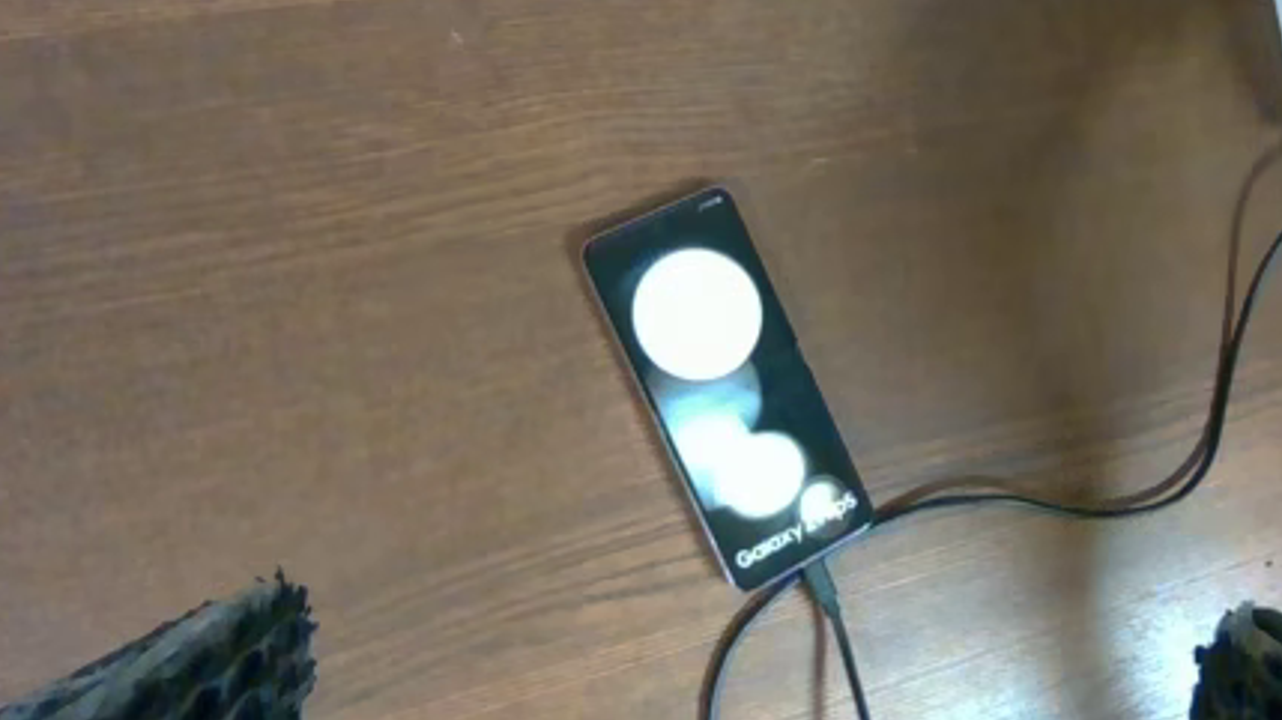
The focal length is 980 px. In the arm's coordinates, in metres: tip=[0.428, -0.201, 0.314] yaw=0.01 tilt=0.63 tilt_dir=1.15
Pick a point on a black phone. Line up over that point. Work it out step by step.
Black phone: pixel (691, 306)
Going straight down, the gripper lands at: (543, 467)
Offset right in the picture ≈ 0.059 m
Offset up in the picture ≈ 0.068 m
Picture right, in the arm's axes = (cos(yaw), sin(yaw)) = (cos(0.01), sin(0.01)) = (1.000, 0.010)
Picture up, in the arm's axes = (-sin(yaw), cos(yaw)) = (-0.010, 1.000)
Move = offset right × picture right + offset up × picture up = 0.059 × (1.000, 0.010) + 0.068 × (-0.010, 1.000) = (0.058, 0.069) m
New position = tip + move = (0.428, -0.201) + (0.058, 0.069) = (0.486, -0.132) m
Length of the move = √(0.058² + 0.069²) = 0.090 m
Already lined up (within 0.02 m)? 0.090 ≥ 0.02, so no
